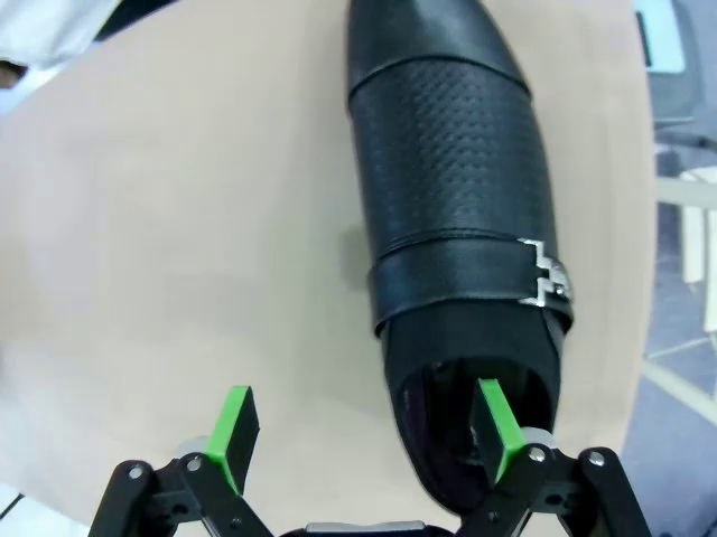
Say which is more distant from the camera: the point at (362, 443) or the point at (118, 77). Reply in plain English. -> For the point at (362, 443) versus the point at (118, 77), the deeper object is the point at (362, 443).
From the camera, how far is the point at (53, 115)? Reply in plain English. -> In this image, the depth of the point at (53, 115) is roughly 0.229 m.
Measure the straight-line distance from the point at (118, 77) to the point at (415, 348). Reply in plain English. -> The point at (118, 77) and the point at (415, 348) sit about 0.246 m from each other.
